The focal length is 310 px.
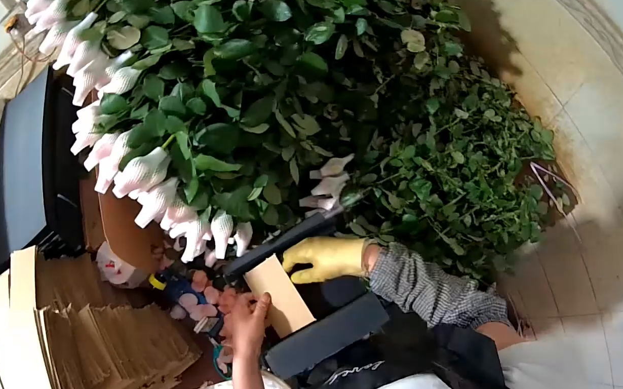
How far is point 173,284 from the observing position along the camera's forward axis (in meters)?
0.703

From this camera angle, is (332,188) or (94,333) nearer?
(94,333)

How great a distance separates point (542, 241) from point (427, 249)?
3.065ft

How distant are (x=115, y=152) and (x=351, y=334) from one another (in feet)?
1.533

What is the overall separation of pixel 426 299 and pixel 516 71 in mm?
910

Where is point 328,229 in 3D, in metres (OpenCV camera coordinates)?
(0.033, 0.067, 0.598)

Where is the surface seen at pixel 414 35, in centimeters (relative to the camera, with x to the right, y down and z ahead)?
(17.7, -27.5, 46.4)

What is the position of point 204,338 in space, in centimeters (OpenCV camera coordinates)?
(-26.3, 35.1, 67.2)

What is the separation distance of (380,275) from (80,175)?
0.679 metres

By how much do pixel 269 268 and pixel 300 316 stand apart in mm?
105

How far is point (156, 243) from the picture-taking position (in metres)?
0.698

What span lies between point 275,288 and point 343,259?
0.529 ft

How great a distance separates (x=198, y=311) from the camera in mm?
668

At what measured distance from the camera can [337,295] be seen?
0.562m

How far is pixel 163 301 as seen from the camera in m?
0.685

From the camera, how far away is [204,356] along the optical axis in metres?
0.641

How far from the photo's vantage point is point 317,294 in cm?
57.9

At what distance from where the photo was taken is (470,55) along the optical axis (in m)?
0.969

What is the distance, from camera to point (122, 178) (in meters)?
0.337
